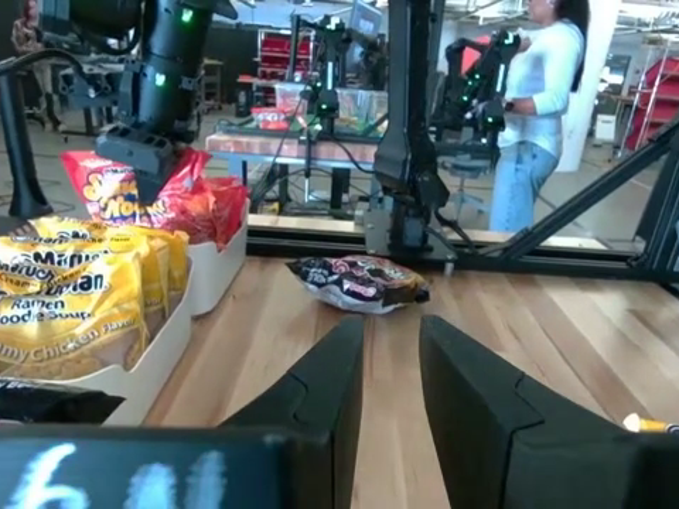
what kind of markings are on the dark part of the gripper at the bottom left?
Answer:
light blue handwritten marks
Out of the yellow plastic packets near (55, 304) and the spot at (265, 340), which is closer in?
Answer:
The yellow plastic packets near (55, 304)
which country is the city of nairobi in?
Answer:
kenya
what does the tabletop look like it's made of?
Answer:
it looks like it's made of wood.
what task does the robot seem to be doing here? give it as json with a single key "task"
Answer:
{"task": "sorting ramen packets into bins"}
